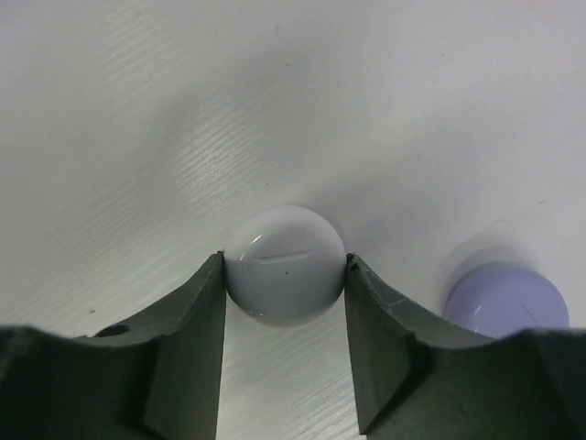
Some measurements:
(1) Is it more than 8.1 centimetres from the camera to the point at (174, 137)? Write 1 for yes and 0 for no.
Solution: 1
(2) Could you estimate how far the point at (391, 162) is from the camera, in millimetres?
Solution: 152 millimetres
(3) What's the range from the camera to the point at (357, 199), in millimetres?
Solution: 153 millimetres
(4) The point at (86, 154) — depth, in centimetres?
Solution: 14.4 centimetres
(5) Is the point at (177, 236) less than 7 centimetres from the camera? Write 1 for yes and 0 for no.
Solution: 0
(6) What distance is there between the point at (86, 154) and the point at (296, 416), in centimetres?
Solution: 14.4 centimetres
